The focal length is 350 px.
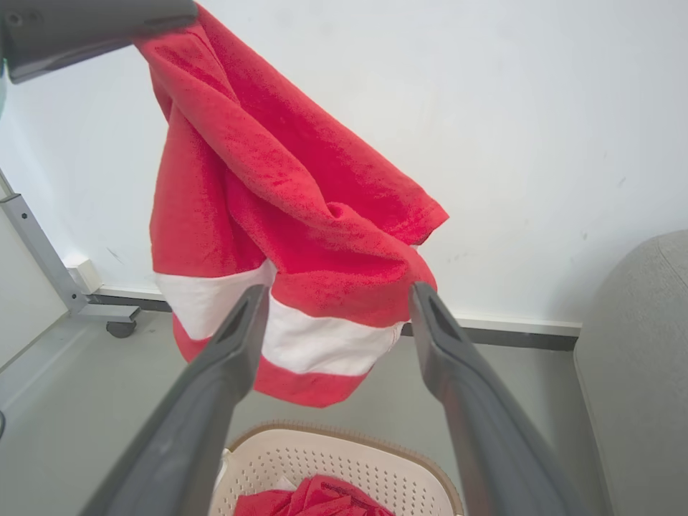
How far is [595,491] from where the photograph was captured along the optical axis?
44.6cm

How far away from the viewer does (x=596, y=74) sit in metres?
0.452

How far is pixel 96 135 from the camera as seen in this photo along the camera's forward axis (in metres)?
0.723

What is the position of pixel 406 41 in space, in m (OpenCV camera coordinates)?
(0.087, -0.298, 0.499)

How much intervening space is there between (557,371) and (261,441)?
0.537m

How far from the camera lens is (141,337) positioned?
0.870 m

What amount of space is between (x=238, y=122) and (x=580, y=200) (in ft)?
1.847

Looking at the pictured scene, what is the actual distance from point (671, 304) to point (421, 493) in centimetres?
35.2

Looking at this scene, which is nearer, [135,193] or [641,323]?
[641,323]

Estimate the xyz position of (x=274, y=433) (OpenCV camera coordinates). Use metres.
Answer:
(-0.096, 0.243, 0.466)

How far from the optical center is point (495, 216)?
1.898ft

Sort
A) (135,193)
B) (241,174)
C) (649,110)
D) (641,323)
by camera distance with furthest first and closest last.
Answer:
(135,193) > (649,110) > (641,323) > (241,174)

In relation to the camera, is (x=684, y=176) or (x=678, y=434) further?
(x=684, y=176)

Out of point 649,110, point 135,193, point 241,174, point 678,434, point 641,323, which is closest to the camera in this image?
point 241,174

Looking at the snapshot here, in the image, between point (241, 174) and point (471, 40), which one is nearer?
point (241, 174)

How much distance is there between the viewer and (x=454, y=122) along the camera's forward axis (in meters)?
0.530

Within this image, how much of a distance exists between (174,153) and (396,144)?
0.471 meters

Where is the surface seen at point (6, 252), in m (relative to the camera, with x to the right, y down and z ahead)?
(-0.731, -0.013, 0.745)

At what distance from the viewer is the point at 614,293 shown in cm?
43.9

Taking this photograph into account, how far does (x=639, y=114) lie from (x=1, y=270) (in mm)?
1181

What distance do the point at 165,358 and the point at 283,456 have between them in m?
0.451

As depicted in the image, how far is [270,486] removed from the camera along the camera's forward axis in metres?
0.488

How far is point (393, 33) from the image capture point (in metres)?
0.498
